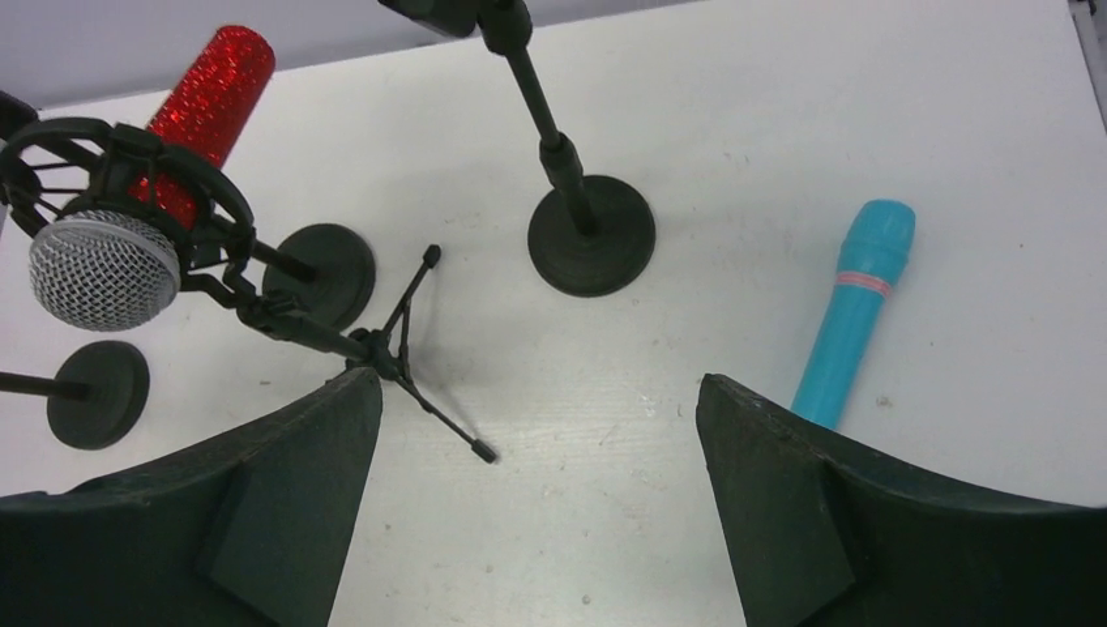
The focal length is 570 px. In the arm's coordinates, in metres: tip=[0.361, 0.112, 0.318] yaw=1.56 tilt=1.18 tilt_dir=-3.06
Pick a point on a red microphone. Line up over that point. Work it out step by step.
Red microphone: at (201, 116)
Where the gripper would land: (636, 452)
Offset right in the image: about -0.209 m
Offset up in the image: about 0.168 m
Image right, in the arm's axes = (cos(yaw), sin(yaw)) = (cos(1.56), sin(1.56)) = (0.011, 1.000)
Image up, in the arm's axes = (-sin(yaw), cos(yaw)) = (-1.000, 0.011)
Move = offset right * image right + offset up * image up = -0.209 * (0.011, 1.000) + 0.168 * (-1.000, 0.011) = (-0.170, -0.207) m
New position = tip + move = (0.361, 0.112) + (-0.170, -0.207) = (0.191, -0.095) m
Distance to move = sqrt((-0.170)^2 + (-0.207)^2) = 0.268 m
Already lined up (within 0.02 m)? 0.268 >= 0.02, so no
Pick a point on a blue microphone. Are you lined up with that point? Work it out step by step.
Blue microphone: at (881, 231)
Where the gripper would land: (636, 452)
Offset right in the image: about 0.185 m
Offset up in the image: about 0.146 m
Image right, in the arm's axes = (cos(yaw), sin(yaw)) = (cos(1.56), sin(1.56)) = (0.011, 1.000)
Image up, in the arm's axes = (-sin(yaw), cos(yaw)) = (-1.000, 0.011)
Move = offset right * image right + offset up * image up = 0.185 * (0.011, 1.000) + 0.146 * (-1.000, 0.011) = (-0.144, 0.187) m
New position = tip + move = (0.361, 0.112) + (-0.144, 0.187) = (0.217, 0.299) m
Distance to move = sqrt((-0.144)^2 + 0.187^2) = 0.236 m
Lined up (within 0.02 m)? 0.236 >= 0.02, so no
